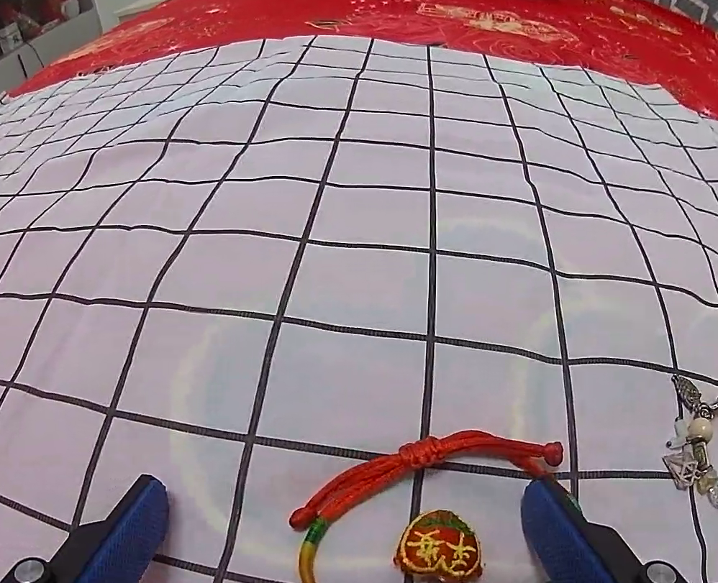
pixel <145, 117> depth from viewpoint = 25.6 centimetres.
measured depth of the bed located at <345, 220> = 16.9 centimetres.
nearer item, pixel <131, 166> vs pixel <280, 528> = Pixel <280, 528>.
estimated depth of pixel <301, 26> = 42.5 centimetres.
